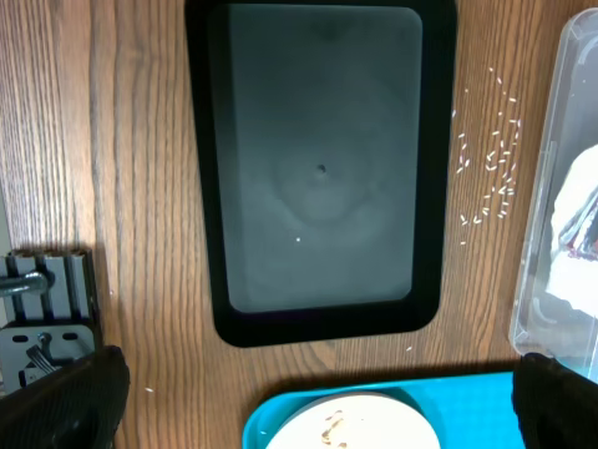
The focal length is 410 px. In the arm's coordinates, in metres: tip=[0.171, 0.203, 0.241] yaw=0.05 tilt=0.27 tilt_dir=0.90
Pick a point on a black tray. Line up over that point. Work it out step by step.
Black tray: at (323, 75)
Spot straight below the gripper: (268, 192)
Error right in the picture ≈ 0.046 m
Error up in the picture ≈ 0.091 m
Picture right, in the arm's axes = (cos(yaw), sin(yaw)) = (cos(0.05), sin(0.05)) = (0.999, 0.050)
Picture up, in the arm's axes = (-sin(yaw), cos(yaw)) = (-0.050, 0.999)
Move = error right * picture right + error up * picture up = 0.046 * (0.999, 0.050) + 0.091 * (-0.050, 0.999) = (0.041, 0.093) m
New position = tip + move = (0.171, 0.203) + (0.041, 0.093) = (0.212, 0.296) m
Distance to move = sqrt(0.041^2 + 0.093^2) = 0.102 m
Lined up before the move (within 0.02 m)? 0.102 >= 0.02, so no
